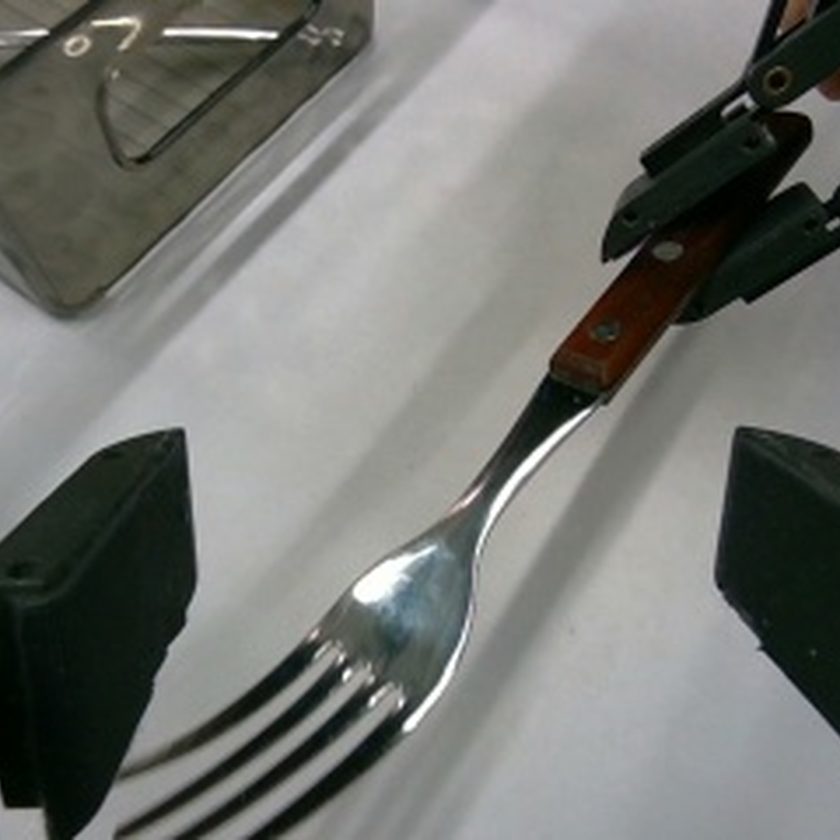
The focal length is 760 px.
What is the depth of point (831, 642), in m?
0.08
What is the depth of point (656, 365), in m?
0.21
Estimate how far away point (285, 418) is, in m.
0.20
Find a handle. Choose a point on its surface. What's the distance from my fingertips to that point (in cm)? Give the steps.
Where the fingertips would meet: pixel (463, 471), depth ≈ 11.4 cm
Handle: pixel (631, 313), depth ≈ 14.9 cm
Ahead = object depth - fingertip depth = 14.9 - 11.4 = 3.5 cm
Right of the fingertips ≈ 3.6 cm
Down from the fingertips ≈ -2.9 cm
Distance = sqrt(ahead^2 + right^2 + down^2) = sqrt(3.5^2 + 3.6^2 + (-2.9)^2) = 5.8 cm
